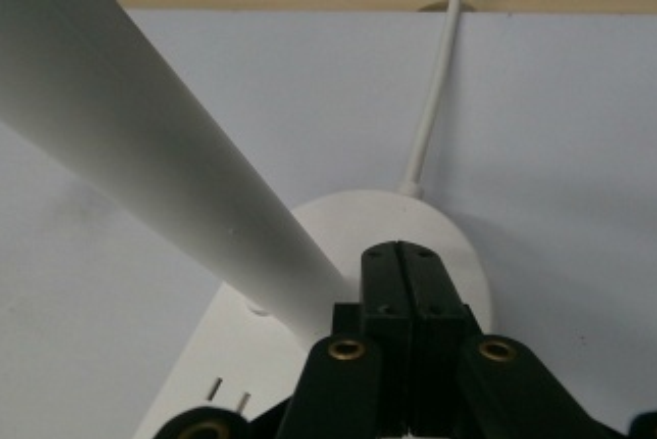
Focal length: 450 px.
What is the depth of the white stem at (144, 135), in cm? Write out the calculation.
Physical size ≈ 2.1 cm
Edges: (104, 191), (182, 84)
Size in pixels = √((182 − 104)² + (191 − 84)²) = 132 px
Depth = focal length × physical size ÷ size in pixels = 450 × 2.1 ÷ 132 = 7.2 cm
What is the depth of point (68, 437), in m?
0.194
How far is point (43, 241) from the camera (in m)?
0.266
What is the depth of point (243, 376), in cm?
14.4
